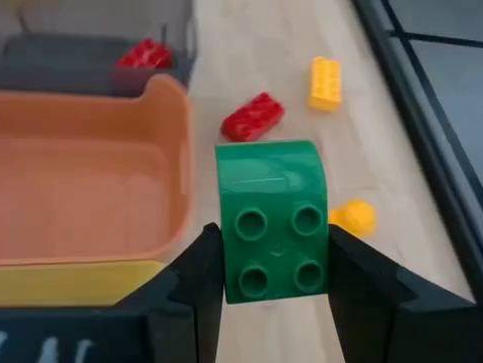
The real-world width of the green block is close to 30 mm.
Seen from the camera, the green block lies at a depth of 89 mm.
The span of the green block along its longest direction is 45 mm.
